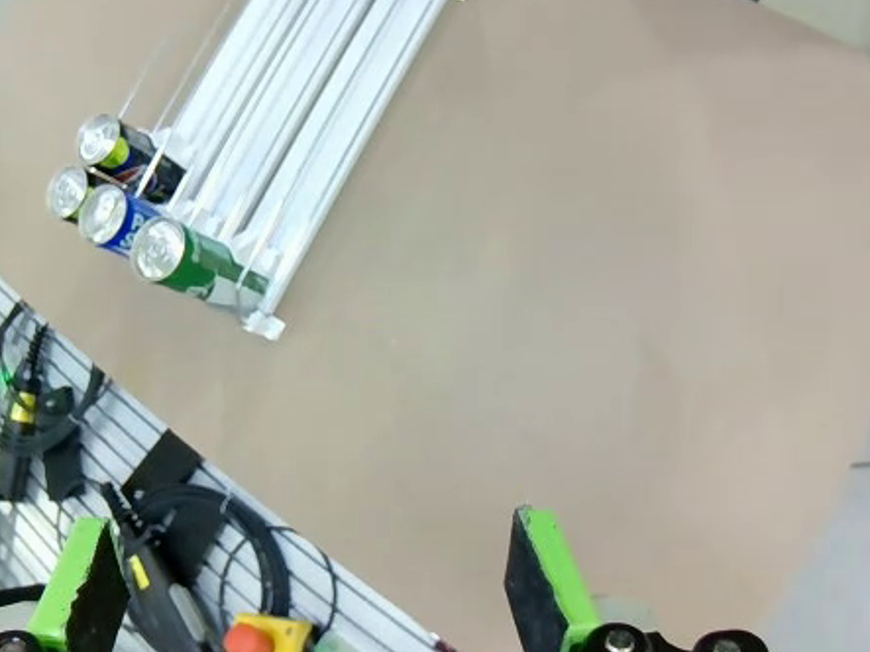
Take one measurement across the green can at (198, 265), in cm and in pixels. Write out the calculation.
Real size ≈ 4.6 cm
Endpoints: (186, 293), (211, 240)
Size in pixels = sqrt((211 - 186)^2 + (293 - 240)^2) = 59 px
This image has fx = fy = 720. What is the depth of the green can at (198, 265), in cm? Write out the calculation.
Depth = focal length * real size / size in pixels = 720 * 4.6 / 59 = 56.1 cm
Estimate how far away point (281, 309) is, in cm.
63.9
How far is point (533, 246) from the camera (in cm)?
55.2
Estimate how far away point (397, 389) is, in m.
0.579
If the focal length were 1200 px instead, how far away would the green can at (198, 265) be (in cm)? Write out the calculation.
Depth = focal length * real size / size in pixels = 1200 * 4.6 / 59 = 93.6 cm
